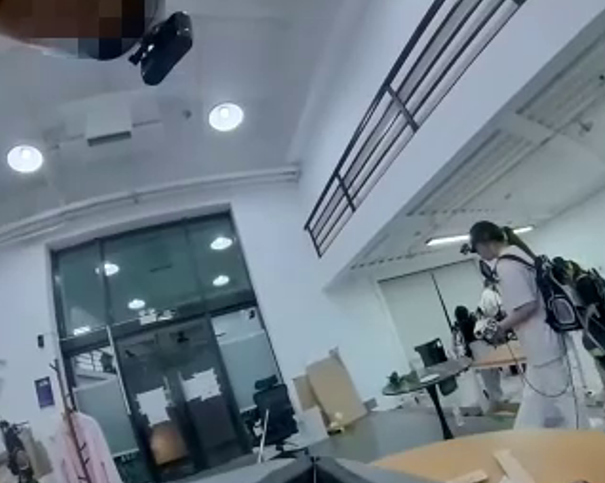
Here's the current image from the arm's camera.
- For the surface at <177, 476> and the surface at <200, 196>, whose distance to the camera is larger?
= surface at <200, 196>
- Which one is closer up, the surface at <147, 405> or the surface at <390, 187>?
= surface at <390, 187>
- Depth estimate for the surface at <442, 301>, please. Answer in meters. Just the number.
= 5.15
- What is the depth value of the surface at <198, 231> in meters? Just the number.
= 5.21
